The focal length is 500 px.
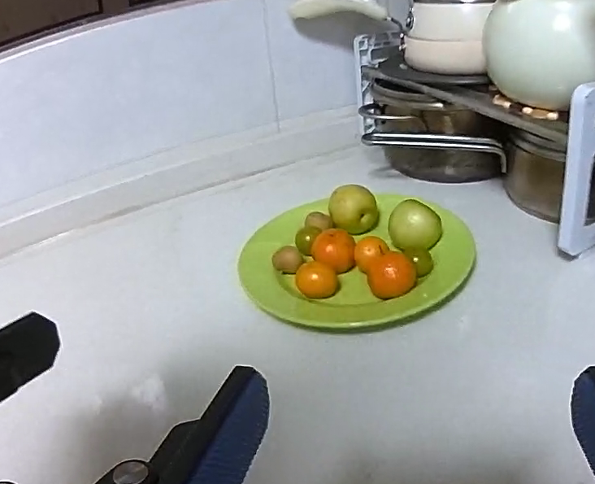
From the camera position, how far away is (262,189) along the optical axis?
2.184 feet

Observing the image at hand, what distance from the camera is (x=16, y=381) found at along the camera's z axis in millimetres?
126

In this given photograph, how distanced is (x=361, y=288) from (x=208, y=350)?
143mm

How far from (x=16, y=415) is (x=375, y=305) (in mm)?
327

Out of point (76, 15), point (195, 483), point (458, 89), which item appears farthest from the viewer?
point (76, 15)

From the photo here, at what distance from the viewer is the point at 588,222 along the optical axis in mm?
417

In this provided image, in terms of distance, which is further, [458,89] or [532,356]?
[458,89]

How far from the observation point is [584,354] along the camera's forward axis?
0.322 m

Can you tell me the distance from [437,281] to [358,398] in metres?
0.131

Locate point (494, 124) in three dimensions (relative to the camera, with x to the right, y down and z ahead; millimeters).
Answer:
(229, -140, 548)

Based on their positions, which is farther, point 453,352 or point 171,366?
point 171,366

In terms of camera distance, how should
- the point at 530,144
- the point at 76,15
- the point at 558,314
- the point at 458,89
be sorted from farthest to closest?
the point at 76,15
the point at 458,89
the point at 530,144
the point at 558,314

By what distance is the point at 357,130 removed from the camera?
738 mm

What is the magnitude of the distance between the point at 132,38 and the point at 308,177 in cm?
30.5

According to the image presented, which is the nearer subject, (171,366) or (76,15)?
(171,366)

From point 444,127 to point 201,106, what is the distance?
32.5 centimetres

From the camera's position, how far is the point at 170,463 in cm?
8.7

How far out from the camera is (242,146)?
0.688 m

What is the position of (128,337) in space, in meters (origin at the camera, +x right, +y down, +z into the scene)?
(-0.157, 0.085, 0.434)

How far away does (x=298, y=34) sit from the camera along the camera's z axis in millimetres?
657

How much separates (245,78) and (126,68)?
0.541 ft

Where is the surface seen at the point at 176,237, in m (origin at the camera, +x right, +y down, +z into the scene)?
(-0.144, -0.004, 0.583)

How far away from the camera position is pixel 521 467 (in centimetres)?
25.8
